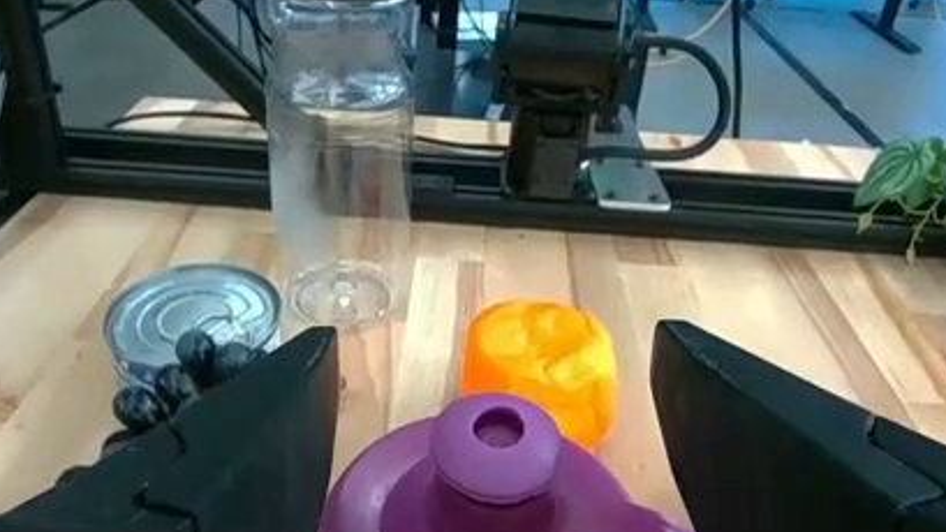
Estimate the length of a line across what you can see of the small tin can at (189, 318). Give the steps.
Actual span ~ 8.3 cm
Edge pixels: (107, 343), (275, 292)
Span in pixels = sqrt((275 - 107)**2 + (343 - 292)**2) = 176 px
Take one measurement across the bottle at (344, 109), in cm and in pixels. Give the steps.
Actual span ~ 7.2 cm
Edge pixels: (267, 109), (412, 109)
Span in pixels = 412 - 267 = 145 px
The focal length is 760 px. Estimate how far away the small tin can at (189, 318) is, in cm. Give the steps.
Depth = focal length * actual span / span in pixels = 760 * 8.3 / 176 = 35.8 cm
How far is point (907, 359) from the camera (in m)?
0.42
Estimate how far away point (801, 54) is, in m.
3.71
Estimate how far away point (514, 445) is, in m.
0.09
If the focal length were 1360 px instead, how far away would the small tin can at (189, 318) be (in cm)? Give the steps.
Depth = focal length * actual span / span in pixels = 1360 * 8.3 / 176 = 64.1 cm
